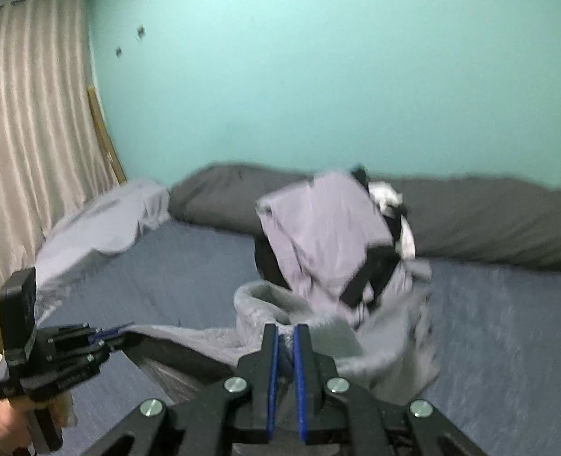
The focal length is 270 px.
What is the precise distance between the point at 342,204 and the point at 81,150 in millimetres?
1897

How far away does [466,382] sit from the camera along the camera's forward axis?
39.0 centimetres

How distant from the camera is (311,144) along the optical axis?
1.17m

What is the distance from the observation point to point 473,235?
66.8 centimetres

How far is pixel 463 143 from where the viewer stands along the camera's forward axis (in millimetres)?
854

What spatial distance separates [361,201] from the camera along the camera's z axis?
0.74 metres

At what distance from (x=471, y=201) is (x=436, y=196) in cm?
12.6

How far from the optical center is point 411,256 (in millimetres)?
767

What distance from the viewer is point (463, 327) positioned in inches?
20.28

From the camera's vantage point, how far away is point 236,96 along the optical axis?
47.54 inches

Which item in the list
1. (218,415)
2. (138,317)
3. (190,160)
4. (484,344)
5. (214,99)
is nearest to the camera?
(218,415)

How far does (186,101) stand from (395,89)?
107.6 cm

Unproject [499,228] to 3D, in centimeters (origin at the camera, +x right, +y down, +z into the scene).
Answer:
(66.0, -2.2, 62.3)

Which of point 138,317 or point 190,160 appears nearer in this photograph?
point 138,317

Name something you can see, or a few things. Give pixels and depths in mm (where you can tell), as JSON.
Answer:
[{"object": "curtain", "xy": [11, 137]}, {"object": "garment", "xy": [355, 357]}, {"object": "pale cloth", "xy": [108, 224], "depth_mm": 1254}]

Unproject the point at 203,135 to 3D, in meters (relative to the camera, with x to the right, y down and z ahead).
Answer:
(-0.421, -0.517, 1.398)

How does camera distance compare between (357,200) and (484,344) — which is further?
(357,200)

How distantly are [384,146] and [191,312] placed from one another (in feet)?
3.11
